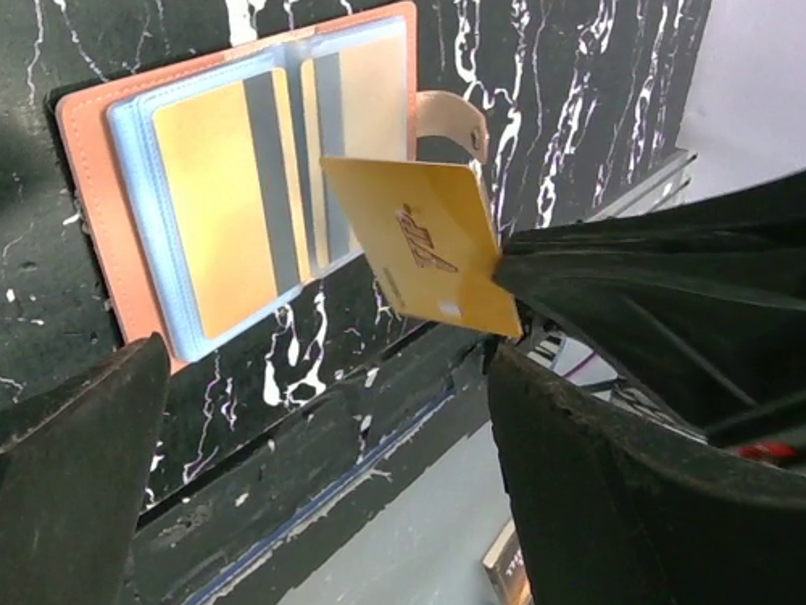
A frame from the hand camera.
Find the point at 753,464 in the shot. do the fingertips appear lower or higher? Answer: In the shot, the fingertips appear higher than the point at 753,464.
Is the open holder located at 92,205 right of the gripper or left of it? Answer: Looks like left.
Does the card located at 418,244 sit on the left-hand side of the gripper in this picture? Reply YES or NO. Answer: NO.
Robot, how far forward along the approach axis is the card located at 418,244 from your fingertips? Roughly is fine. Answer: Roughly 59 mm ahead of the tips.
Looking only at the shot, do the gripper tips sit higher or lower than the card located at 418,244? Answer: In the shot, the gripper tips appear lower than the card located at 418,244.
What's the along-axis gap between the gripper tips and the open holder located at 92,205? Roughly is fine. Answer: The open holder located at 92,205 is 54 mm ahead.
